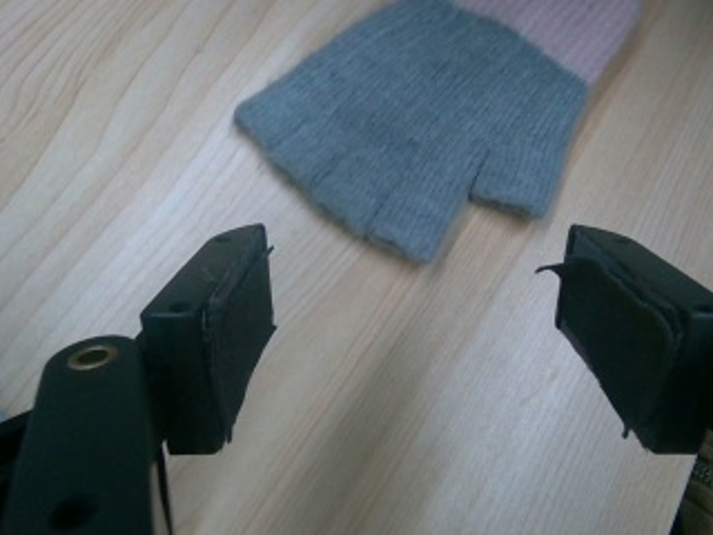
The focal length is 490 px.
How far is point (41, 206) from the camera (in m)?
0.166
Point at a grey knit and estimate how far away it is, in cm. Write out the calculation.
Location: (420, 117)
Opposite edges: (321, 50), (543, 212)
Size in the image = sqrt((543 - 321)^2 + (212 - 50)^2) = 275 px
Physical size: about 10.6 cm
Depth = focal length * physical size / size in the image = 490 * 10.6 / 275 = 18.9 cm
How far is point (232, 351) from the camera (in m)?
0.080
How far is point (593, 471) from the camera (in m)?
0.155
